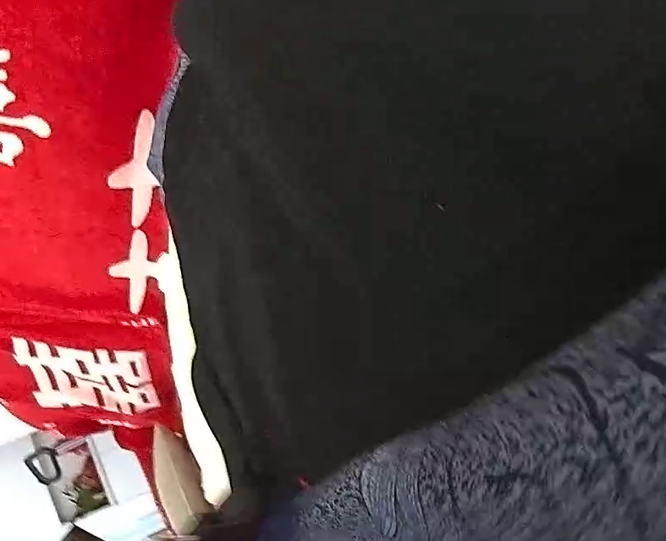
distance from the point at (142, 388) to the point at (344, 537), in cm? Number only. -> 113.7
distance from the point at (257, 254) to the point at (477, 226), in cm? Number only. -> 12.8
distance from the point at (45, 470) to the point at (630, 69), in cm? Number only. -> 233.1
What depth would a depth sensor at the camera report for the point at (142, 388), in cm? Number only. -> 120.2
In this image, is the point at (344, 537) over 11 cm away from the camera? Yes or no? -> yes
